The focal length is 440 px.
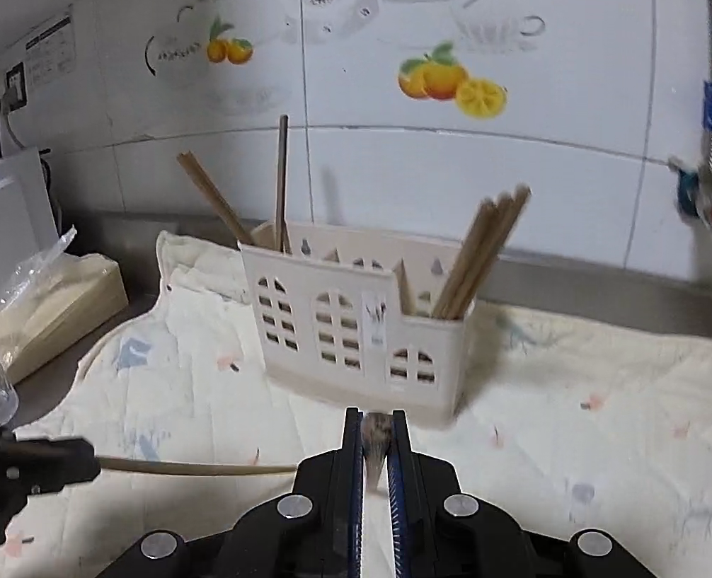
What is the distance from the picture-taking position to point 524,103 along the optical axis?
0.34 metres

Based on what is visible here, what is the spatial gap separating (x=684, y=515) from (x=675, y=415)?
0.12 m

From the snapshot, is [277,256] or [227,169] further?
[227,169]

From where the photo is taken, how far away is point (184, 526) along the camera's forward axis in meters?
0.27

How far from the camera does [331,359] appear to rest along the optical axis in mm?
362

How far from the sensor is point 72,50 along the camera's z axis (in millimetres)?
494

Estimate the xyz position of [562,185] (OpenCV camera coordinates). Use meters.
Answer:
(0.187, -0.096, 0.359)

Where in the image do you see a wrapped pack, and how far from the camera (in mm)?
(53,306), 476 mm

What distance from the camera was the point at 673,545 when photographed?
213 mm

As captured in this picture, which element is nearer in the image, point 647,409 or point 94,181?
point 647,409

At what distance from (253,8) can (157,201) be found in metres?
0.30

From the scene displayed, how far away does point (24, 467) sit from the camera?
5.76 inches

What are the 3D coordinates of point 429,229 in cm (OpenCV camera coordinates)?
(7.4, -6.0, 43.1)

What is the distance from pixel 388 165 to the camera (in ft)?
1.37

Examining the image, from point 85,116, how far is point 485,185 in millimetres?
585

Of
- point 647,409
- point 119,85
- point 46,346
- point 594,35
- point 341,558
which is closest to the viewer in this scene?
point 341,558

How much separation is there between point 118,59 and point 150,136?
131 mm

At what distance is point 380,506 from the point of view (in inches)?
10.86
